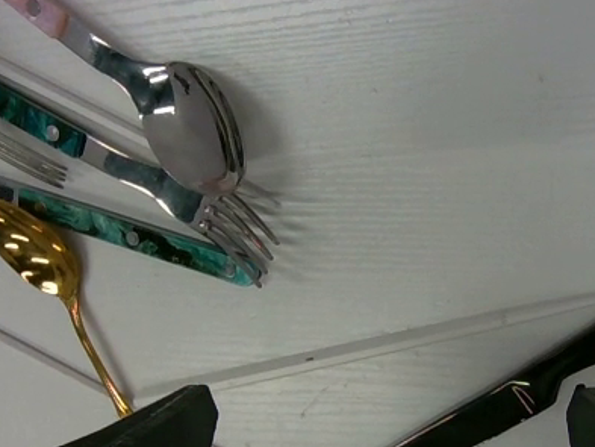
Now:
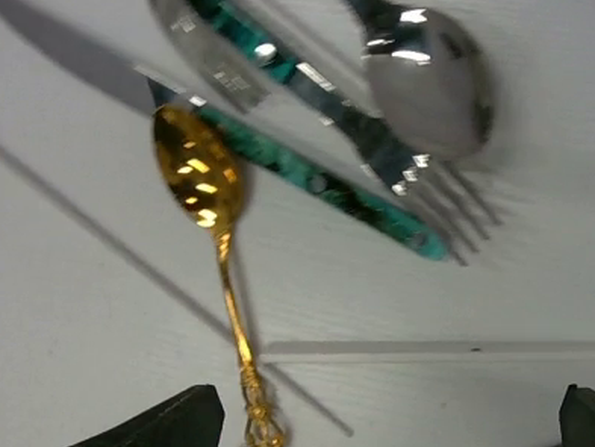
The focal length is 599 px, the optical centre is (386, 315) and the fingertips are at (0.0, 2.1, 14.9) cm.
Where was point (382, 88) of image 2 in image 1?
[155, 143]
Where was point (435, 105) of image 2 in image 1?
[195, 149]
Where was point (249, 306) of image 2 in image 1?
[114, 358]
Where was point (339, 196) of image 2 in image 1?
[153, 245]
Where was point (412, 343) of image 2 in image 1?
[257, 364]
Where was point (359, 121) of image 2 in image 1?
[152, 175]
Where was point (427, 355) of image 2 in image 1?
[273, 372]
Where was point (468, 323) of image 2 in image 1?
[297, 336]
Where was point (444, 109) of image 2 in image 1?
[201, 152]
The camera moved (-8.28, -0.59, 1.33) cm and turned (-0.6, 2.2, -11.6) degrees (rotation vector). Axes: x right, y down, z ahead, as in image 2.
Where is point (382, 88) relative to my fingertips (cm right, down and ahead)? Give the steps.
Match in image 1: (155, 143)
Lens distortion: small
With the camera's turn undone = (155, 143) rotated by (0.6, -2.2, 11.6) degrees = (168, 88)
Parallax in x = 168 - 382 = -214 px
Pixels from centre = 168 - 386 = -218 px
Depth = (focal length * move right - pixels from centre * move ahead) / parallax = (599 * (-8.28) - (-218) * 1.33) / (-214) = (-4959.72 - (-289.94)) / (-214) = -4669.78 / (-214) = 21.8 cm
Right of the camera = (x - centre x) * depth / focal length = (382 - 386) * 21.8 / 599 = -0.1 cm
Down from the camera = (y - centre y) * depth / focal length = (88 - 315) * 21.8 / 599 = -8.3 cm
From the fingertips = (right, down, depth) - fingertips = (-0.1, -8.3, 21.8) - (0.0, 2.1, 14.9) = (-0.1, -10.4, 6.9) cm
If I closed now, would that point be between the fingertips? no
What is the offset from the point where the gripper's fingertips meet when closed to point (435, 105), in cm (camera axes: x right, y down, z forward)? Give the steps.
Match in image 1: (195, 149)
Lens distortion: small
With the camera's turn undone = (195, 149) rotated by (0.6, -2.2, 11.6) degrees = (208, 102)
Parallax in x = 208 - 435 = -227 px
Pixels from centre = 208 - 386 = -178 px
Depth = (focal length * move right - pixels from centre * move ahead) / parallax = (599 * (-8.28) - (-178) * 1.33) / (-227) = (-4959.72 - (-236.74)) / (-227) = -4722.98 / (-227) = 20.8 cm
Right of the camera = (x - centre x) * depth / focal length = (435 - 386) * 20.8 / 599 = 1.7 cm
Down from the camera = (y - centre y) * depth / focal length = (105 - 315) * 20.8 / 599 = -7.3 cm
From the fingertips = (right, down, depth) - fingertips = (1.7, -7.3, 20.8) - (0.0, 2.1, 14.9) = (1.7, -9.4, 5.9) cm
If I closed now, would that point be between the fingertips? no
